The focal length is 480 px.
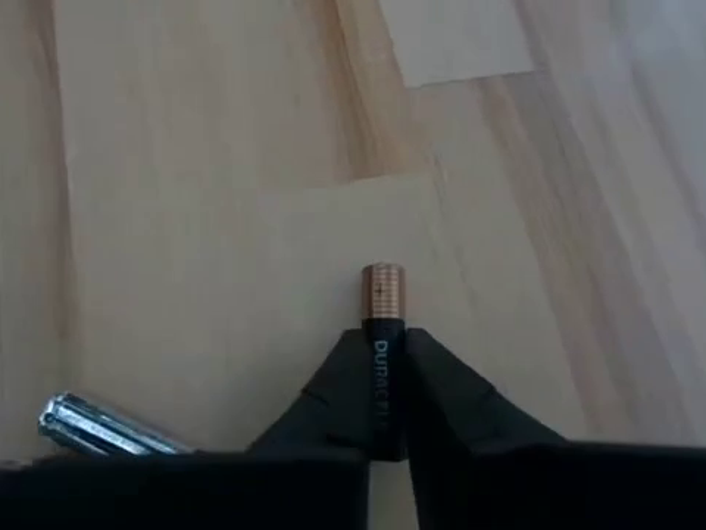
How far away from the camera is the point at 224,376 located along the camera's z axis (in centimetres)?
10.8

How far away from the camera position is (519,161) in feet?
0.44

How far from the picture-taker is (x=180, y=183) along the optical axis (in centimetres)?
11.8

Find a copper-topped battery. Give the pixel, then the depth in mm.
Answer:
[384, 331], 105 mm

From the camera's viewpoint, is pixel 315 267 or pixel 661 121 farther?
pixel 661 121

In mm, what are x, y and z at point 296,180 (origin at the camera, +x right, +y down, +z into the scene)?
(-15, -22, 123)

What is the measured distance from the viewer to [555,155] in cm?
13.6

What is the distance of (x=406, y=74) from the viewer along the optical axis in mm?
136

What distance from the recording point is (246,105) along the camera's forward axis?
4.99 inches

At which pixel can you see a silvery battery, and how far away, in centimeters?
[108, 429], 9.8 centimeters

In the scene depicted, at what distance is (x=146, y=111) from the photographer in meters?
0.12

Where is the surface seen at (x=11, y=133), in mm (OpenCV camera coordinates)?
(-86, -33, 116)

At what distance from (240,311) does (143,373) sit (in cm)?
2.5

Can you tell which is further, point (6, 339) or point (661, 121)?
point (661, 121)

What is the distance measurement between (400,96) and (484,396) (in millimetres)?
90

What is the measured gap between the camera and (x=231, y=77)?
0.422 ft

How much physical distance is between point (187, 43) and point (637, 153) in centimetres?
13.0

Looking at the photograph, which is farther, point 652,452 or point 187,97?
point 187,97

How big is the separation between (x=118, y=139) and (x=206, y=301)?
0.05 m
